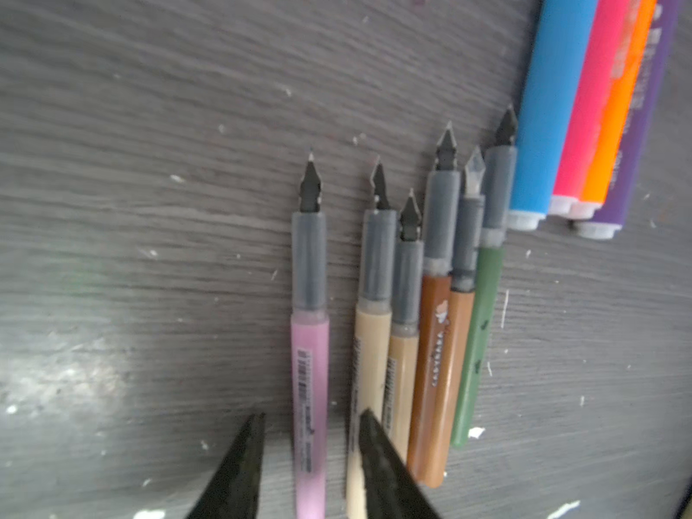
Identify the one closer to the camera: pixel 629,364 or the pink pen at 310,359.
pink pen at 310,359
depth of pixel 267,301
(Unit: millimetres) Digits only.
89
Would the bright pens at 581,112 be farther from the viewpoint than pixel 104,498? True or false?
true
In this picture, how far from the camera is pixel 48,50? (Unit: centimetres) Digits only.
5.7
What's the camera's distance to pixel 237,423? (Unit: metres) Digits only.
0.091
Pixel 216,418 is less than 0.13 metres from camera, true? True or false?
true
